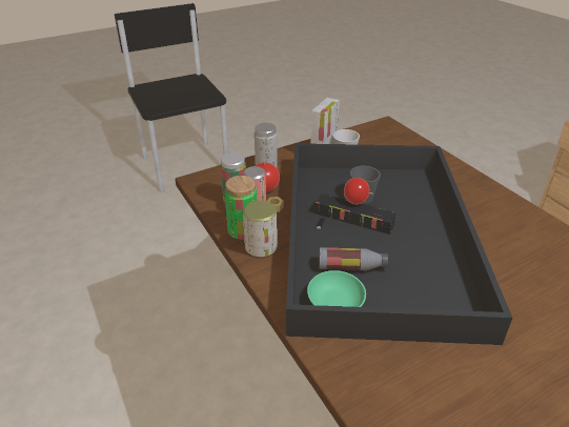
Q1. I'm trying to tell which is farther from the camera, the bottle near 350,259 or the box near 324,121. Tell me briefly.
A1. Probably the box.

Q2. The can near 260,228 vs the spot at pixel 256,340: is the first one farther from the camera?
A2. no

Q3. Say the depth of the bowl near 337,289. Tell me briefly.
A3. Looks like 3.4 feet.

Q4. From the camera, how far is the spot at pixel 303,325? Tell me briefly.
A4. 3.1 feet.

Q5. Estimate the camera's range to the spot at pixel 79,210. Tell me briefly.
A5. Maybe 8.3 feet.

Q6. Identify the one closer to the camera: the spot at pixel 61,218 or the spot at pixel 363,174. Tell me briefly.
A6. Looks like the spot at pixel 363,174.

